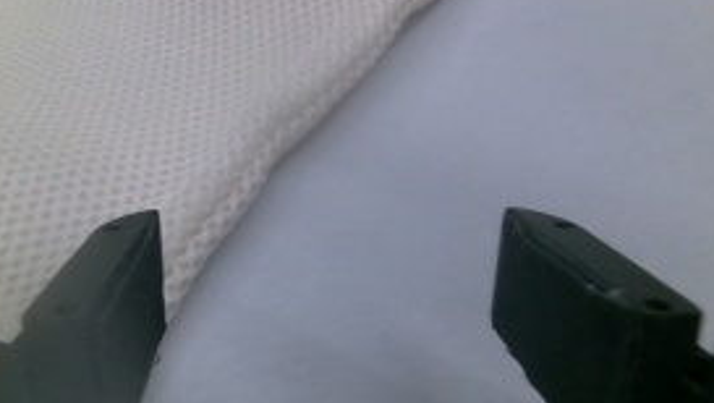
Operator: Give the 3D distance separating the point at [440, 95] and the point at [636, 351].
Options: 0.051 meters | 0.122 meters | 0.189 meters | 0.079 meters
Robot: 0.122 meters
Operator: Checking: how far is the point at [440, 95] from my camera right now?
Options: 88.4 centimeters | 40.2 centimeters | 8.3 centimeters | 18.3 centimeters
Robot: 18.3 centimeters
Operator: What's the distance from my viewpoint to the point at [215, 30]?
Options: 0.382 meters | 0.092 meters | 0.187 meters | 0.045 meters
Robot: 0.187 meters
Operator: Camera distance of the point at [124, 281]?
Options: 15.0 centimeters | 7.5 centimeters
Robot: 7.5 centimeters
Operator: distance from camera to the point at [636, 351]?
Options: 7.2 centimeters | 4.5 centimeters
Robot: 7.2 centimeters
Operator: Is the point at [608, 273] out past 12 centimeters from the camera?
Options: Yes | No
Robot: No
